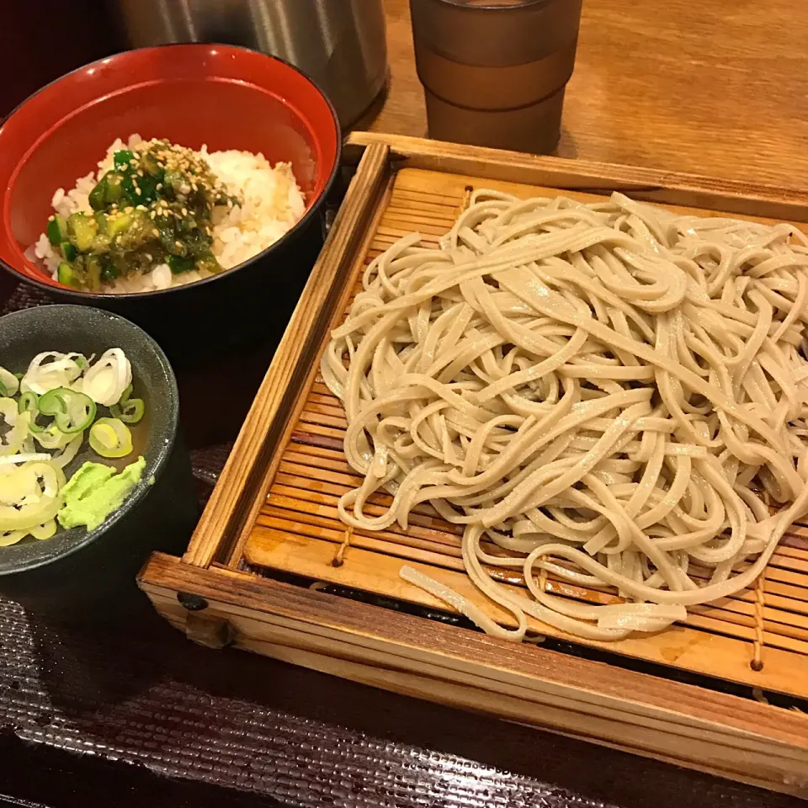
Camera-to-sliced green onion at pixel (68, 409) range (metres)? -> 0.339
What's the depth to pixel (284, 527) (metres)? -> 0.341
the depth at the green pickled vegetable at pixel (142, 219) (metres)? -> 0.385
Estimate how far from the lens the white rice at pixel (228, 223) is. (in metres) -> 0.411
Which one is closer up, pixel (751, 653) or pixel (228, 203)? -> pixel (751, 653)
Let me know the depth of pixel (523, 622). (in metres) -> 0.318
